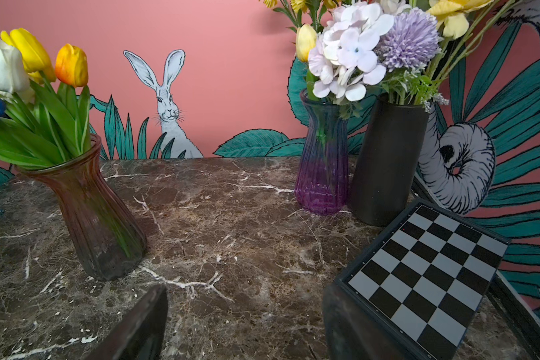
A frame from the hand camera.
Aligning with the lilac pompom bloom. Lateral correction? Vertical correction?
Right by 0.175 metres / up by 0.087 metres.
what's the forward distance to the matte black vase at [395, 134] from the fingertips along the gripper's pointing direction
About 0.261 metres.
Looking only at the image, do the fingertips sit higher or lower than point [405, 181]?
Lower.
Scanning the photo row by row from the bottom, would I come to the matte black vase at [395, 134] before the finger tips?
No.
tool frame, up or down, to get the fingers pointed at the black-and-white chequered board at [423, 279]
Down.
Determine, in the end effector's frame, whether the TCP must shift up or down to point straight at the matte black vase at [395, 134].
Down.
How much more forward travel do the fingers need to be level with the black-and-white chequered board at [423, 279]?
About 0.145 metres.
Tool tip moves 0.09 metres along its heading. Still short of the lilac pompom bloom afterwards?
Yes.
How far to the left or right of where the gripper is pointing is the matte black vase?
Right by 0.229 metres.
